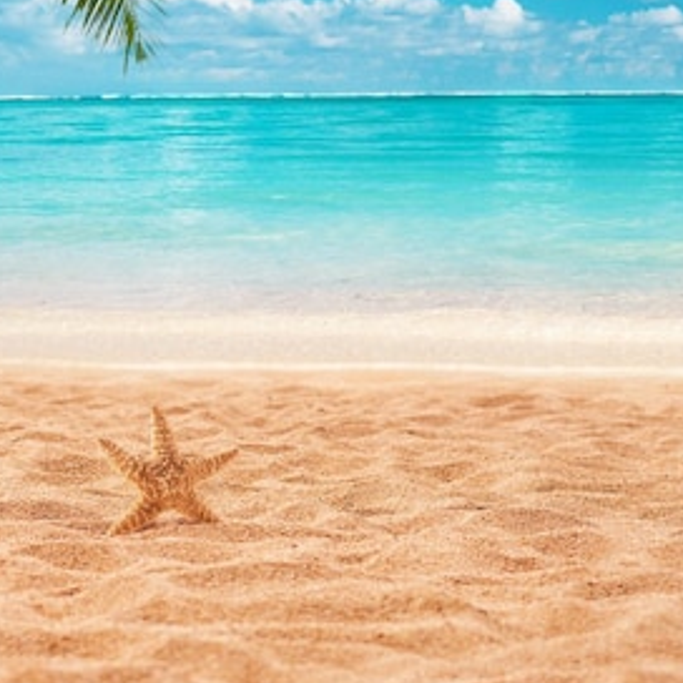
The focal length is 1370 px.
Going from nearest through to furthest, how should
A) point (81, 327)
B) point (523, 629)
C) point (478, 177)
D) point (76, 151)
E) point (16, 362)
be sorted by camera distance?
1. point (523, 629)
2. point (16, 362)
3. point (81, 327)
4. point (478, 177)
5. point (76, 151)

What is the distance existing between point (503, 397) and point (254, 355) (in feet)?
8.86

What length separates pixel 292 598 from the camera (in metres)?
3.81

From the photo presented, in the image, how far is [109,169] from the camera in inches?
1118

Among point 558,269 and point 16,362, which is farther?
point 558,269

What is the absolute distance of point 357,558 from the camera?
427 centimetres

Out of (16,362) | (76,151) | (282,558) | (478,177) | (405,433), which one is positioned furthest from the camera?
(76,151)

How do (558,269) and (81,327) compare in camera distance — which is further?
(558,269)

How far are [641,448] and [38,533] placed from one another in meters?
2.76

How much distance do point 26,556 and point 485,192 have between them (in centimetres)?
1864

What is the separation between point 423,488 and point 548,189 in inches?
705

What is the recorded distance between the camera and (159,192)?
22.9m

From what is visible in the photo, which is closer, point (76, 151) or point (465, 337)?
point (465, 337)

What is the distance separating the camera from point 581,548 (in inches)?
172

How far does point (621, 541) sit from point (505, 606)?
863mm

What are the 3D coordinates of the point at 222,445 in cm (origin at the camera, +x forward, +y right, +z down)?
(642, -55, 47)

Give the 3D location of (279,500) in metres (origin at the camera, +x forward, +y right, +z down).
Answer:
(5.16, -0.23, 0.58)

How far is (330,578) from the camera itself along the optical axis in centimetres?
403

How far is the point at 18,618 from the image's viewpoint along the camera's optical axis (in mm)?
3617

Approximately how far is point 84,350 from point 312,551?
6.07 meters

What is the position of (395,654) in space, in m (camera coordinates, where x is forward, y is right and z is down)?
(3.39, 0.13, 0.75)

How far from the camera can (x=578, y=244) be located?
51.8 feet

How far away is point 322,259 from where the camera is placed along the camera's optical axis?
15065 mm
